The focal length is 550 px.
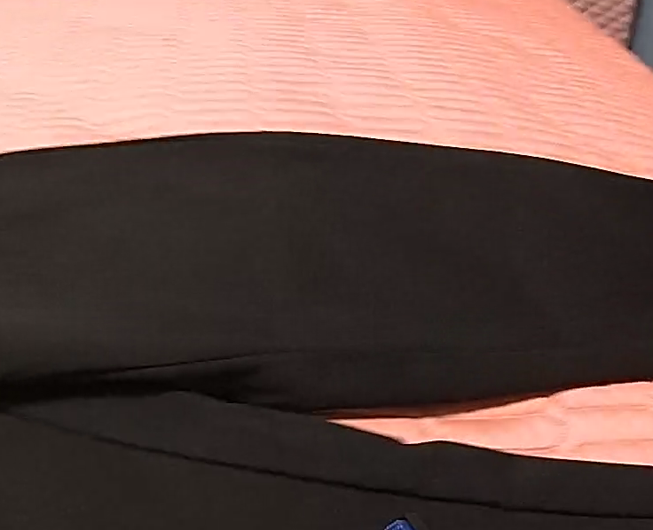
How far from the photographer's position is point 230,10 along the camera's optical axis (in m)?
0.62

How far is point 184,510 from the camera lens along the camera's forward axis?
0.19 m

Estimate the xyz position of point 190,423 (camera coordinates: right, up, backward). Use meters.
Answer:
(-0.055, -0.064, -0.211)

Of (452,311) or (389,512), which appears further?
(452,311)

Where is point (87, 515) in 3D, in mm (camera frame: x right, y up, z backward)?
(-90, -95, -178)

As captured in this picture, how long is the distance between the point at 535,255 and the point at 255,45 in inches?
14.15

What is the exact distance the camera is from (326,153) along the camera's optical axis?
0.36 metres

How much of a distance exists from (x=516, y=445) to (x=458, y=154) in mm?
220

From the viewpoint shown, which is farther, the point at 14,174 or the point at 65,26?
the point at 65,26

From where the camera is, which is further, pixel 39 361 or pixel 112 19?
pixel 112 19

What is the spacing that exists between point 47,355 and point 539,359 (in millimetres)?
234

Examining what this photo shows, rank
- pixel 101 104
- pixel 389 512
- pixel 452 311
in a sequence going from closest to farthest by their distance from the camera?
pixel 389 512 < pixel 452 311 < pixel 101 104

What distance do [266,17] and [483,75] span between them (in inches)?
10.00

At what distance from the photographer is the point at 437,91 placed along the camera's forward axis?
0.48 m

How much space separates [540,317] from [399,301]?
80 mm

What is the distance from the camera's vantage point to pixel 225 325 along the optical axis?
24.3 centimetres

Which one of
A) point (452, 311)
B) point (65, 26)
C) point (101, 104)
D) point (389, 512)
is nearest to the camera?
point (389, 512)

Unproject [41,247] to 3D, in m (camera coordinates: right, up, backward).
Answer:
(-0.157, 0.014, -0.277)

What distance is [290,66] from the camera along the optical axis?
496 mm

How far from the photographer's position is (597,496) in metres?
0.21

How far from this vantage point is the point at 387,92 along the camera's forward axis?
0.47m

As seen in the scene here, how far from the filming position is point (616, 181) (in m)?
0.40

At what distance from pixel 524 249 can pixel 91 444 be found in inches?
10.23
